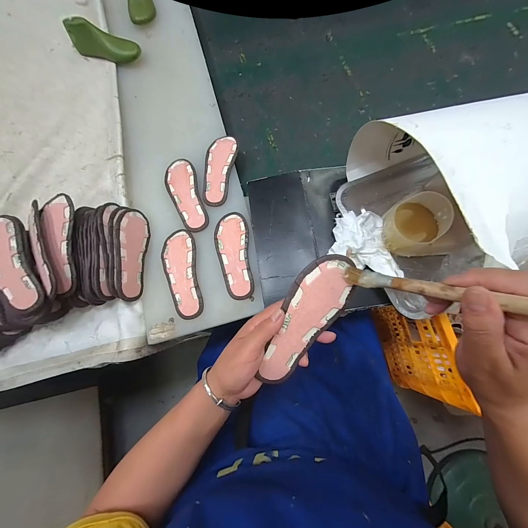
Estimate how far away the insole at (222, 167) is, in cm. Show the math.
Endpoints: (226, 136), (209, 206)
True size ≈ 15.7 cm
Size in the image = sqrt((226 - 209)^2 + (206 - 136)^2) = 72 px
Focal length ≈ 250 px
Depth = focal length * true size / size in the image = 250 * 15.7 / 72 = 54.5 cm
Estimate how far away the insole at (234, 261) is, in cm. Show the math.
Endpoints: (229, 213), (237, 300)
True size ≈ 17.2 cm
Size in the image = sqrt((237 - 229)^2 + (300 - 213)^2) = 87 px
Depth = focal length * true size / size in the image = 250 * 17.2 / 87 = 49.4 cm
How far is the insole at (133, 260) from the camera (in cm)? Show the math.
Endpoints: (131, 208), (131, 301)
True size ≈ 17.4 cm
Size in the image = 301 - 208 = 93 px
Depth = focal length * true size / size in the image = 250 * 17.4 / 93 = 46.8 cm
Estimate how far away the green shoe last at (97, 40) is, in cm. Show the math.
Endpoints: (62, 20), (139, 56)
True size ≈ 20.7 cm
Size in the image = sqrt((139 - 62)^2 + (56 - 20)^2) = 85 px
Depth = focal length * true size / size in the image = 250 * 20.7 / 85 = 60.9 cm
